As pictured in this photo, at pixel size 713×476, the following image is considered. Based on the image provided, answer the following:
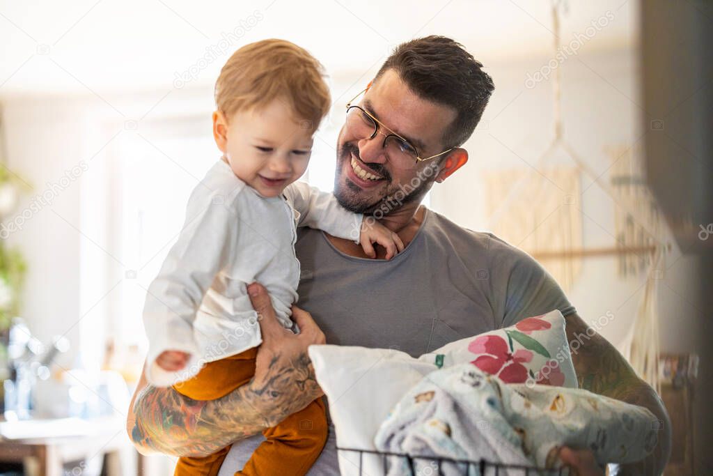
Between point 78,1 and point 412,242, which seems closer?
point 412,242

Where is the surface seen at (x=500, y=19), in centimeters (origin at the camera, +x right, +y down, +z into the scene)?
(37, -56, 176)

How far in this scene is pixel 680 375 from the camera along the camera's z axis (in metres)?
1.14

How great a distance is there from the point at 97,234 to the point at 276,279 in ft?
4.07

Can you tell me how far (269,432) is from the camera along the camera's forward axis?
0.82 meters

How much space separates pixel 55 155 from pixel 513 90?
141cm

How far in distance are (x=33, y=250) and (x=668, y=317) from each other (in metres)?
2.13

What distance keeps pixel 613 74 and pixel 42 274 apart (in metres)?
2.03

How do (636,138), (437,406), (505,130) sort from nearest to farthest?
(437,406) < (636,138) < (505,130)

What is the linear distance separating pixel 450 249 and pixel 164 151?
905 mm

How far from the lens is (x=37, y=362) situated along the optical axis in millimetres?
2143

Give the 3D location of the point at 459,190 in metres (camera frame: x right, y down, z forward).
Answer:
(0.35, -0.16, 2.34)

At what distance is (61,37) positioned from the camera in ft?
5.67

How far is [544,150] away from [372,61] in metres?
1.18

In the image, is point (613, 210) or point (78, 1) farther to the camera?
point (613, 210)

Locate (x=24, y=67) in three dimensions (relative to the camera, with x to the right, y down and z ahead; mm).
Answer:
(-938, -482, 1955)

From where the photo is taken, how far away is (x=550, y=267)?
2.21m

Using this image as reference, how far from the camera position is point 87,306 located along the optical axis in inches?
80.4

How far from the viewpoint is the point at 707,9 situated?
1105 millimetres

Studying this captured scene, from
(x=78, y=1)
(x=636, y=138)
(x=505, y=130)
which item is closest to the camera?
(x=78, y=1)

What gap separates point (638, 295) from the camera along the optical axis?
1.60 metres

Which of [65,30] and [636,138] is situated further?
[636,138]

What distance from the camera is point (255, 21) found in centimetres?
152
